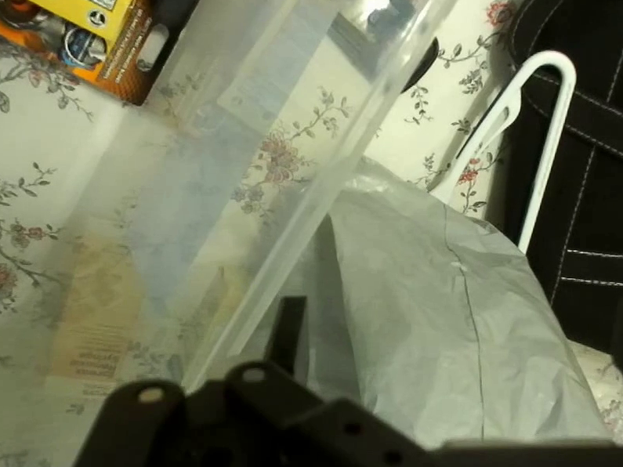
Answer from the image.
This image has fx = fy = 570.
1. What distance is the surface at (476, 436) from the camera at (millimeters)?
Around 276 millimeters.
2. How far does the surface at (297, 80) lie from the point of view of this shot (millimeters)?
Around 233 millimeters.
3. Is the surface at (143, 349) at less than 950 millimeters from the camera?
Yes.
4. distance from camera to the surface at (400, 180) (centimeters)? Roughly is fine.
Around 45 centimeters.
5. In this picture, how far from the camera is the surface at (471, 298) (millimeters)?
Around 337 millimeters.
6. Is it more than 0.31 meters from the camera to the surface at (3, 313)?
Yes.
